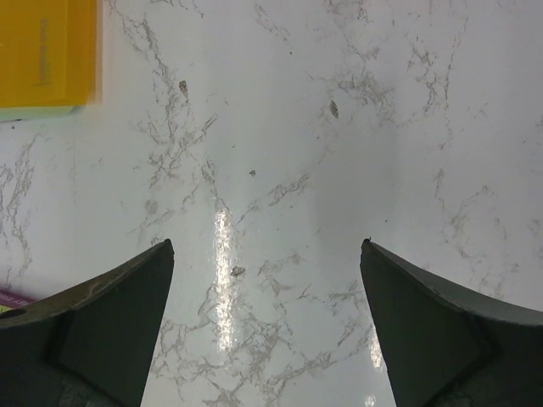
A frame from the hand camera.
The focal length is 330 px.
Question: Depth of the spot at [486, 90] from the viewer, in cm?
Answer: 23.1

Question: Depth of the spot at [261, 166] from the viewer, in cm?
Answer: 26.8

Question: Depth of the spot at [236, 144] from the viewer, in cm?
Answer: 27.2

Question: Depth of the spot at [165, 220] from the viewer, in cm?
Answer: 28.8

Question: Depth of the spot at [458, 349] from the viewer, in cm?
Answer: 7.3

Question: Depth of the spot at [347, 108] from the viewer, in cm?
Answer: 25.2

